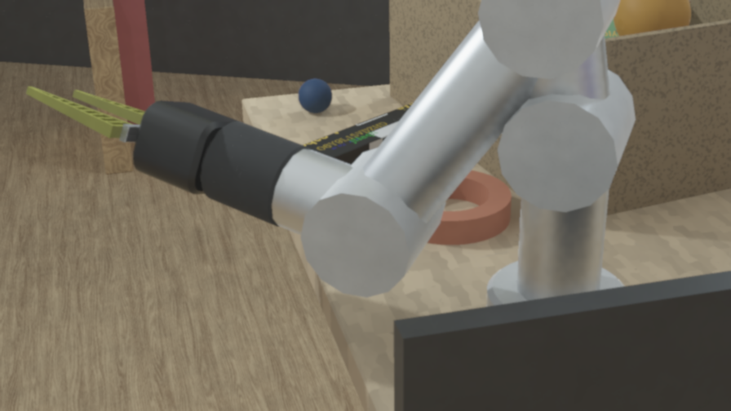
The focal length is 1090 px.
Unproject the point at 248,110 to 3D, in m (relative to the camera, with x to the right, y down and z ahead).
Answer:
(-0.137, -0.111, 1.276)

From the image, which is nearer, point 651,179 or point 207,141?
point 207,141

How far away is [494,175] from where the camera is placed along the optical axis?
109.4cm

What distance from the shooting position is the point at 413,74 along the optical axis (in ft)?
4.056

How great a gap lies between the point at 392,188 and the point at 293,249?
2113 mm

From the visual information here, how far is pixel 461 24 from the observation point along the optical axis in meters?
1.102

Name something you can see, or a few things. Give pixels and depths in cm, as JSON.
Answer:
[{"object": "ball", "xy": [315, 95], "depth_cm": 123.8}]

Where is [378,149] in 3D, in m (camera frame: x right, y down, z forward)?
(0.009, -0.040, 0.776)

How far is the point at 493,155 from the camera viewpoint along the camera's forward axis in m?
1.090

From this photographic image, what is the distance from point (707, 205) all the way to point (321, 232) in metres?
0.443

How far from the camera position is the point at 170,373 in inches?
92.72

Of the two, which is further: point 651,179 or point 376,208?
point 651,179

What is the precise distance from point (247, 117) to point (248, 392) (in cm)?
113.0

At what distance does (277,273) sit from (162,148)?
192.9 cm

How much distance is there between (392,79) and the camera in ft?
4.255

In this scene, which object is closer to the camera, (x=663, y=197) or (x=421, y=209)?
(x=421, y=209)

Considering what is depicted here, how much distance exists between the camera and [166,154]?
32.53 inches

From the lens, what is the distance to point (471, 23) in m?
1.082
